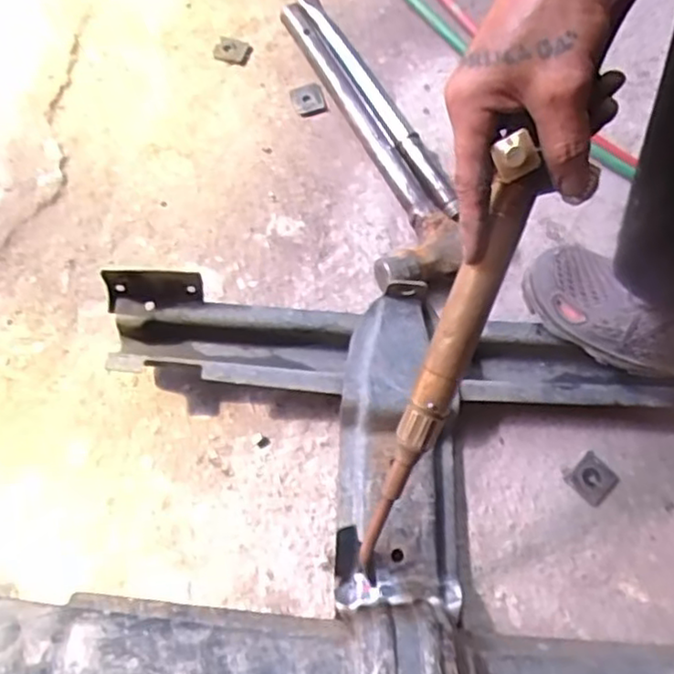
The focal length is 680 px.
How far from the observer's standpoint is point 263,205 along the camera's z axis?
0.659 metres

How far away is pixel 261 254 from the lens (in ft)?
2.087

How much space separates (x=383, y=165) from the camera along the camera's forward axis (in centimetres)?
65.6

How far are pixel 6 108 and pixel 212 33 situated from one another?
0.230 meters

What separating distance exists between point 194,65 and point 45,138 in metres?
0.174

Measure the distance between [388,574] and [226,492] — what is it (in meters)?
0.146

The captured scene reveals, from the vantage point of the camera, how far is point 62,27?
708 mm

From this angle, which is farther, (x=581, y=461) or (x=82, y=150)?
(x=82, y=150)

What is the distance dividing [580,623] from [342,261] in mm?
361

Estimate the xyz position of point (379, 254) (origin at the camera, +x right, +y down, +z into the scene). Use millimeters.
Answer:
(40, -78, 639)

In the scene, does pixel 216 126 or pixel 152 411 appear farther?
pixel 216 126

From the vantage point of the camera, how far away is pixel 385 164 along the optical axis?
651 mm

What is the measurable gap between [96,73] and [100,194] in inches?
6.25

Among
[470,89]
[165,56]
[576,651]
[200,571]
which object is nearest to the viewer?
[470,89]

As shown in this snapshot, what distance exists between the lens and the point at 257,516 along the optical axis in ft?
1.786

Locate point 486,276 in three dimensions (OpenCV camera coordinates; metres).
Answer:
(0.088, -0.036, 0.400)

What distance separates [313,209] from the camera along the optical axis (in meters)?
0.657

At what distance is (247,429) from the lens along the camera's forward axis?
571 mm

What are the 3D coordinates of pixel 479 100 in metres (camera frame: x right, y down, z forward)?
(0.073, -0.122, 0.347)

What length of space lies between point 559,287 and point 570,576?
0.229 metres

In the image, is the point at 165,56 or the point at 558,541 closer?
the point at 558,541

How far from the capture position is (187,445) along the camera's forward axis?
56.6 centimetres

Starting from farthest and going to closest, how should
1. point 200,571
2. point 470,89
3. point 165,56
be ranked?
1. point 165,56
2. point 200,571
3. point 470,89
